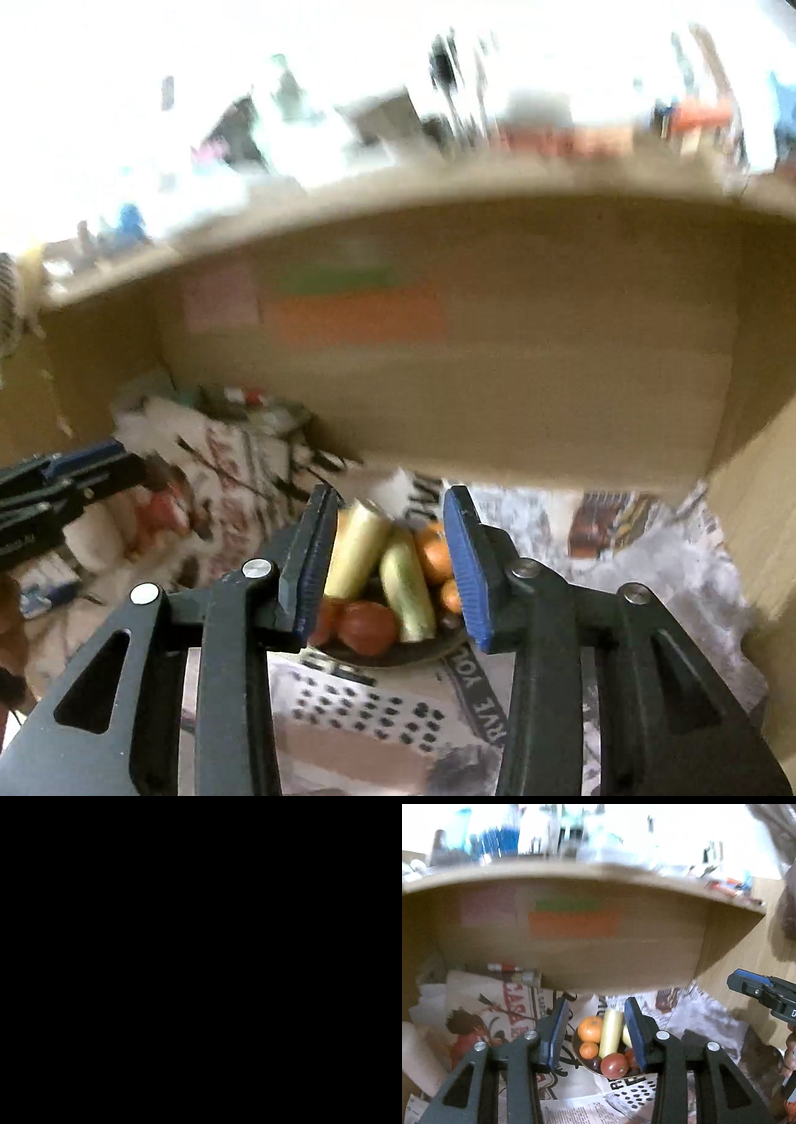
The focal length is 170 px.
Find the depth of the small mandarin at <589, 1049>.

Approximately 0.299 m

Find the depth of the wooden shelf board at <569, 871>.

Approximately 0.151 m

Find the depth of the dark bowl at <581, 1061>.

Approximately 0.290 m

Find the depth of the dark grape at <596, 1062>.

Approximately 0.282 m

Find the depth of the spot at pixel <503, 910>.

Approximately 0.332 m

